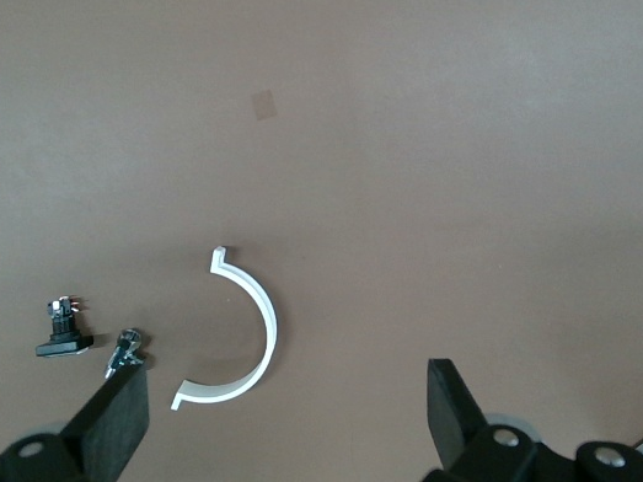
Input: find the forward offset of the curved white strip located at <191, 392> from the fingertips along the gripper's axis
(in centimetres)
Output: Estimated 36.1 centimetres.
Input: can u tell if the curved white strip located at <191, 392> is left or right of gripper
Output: Going by the photo, left.
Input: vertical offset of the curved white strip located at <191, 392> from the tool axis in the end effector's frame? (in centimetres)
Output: Shift 19.9 centimetres down.
